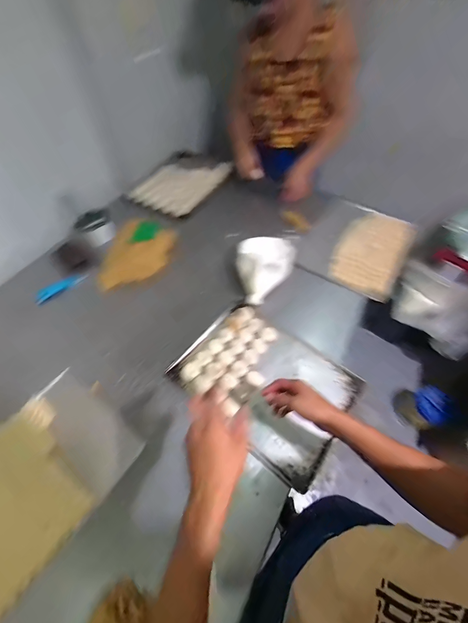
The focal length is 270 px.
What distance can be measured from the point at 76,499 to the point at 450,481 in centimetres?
77.9

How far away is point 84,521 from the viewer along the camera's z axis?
64.9 centimetres

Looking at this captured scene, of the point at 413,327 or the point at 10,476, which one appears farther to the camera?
the point at 413,327

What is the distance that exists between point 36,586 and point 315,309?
172.1 cm

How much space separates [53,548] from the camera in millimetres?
593

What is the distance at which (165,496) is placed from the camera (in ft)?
2.441

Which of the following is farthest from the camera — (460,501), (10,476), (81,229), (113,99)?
(113,99)

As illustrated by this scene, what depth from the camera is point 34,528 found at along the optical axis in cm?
58.9

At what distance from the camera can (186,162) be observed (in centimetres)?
147.3

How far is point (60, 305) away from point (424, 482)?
941 millimetres

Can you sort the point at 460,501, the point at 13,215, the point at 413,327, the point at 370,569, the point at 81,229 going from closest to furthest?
the point at 370,569, the point at 460,501, the point at 13,215, the point at 81,229, the point at 413,327

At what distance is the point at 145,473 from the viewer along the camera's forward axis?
747 mm

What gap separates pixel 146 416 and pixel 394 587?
67.0 centimetres

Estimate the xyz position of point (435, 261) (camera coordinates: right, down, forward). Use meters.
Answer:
(1.066, -0.264, 1.438)

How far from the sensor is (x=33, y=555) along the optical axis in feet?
1.858

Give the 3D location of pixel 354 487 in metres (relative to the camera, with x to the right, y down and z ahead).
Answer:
(0.599, 0.872, 1.347)

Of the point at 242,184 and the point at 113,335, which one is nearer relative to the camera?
the point at 113,335

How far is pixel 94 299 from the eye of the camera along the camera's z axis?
83.6cm

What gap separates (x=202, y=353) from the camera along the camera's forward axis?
0.829 meters

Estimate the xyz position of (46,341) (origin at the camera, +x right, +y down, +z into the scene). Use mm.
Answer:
(-524, 85, 760)

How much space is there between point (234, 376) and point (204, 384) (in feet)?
0.284

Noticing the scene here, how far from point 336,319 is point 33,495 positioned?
66.68 inches

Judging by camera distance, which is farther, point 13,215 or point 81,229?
point 81,229
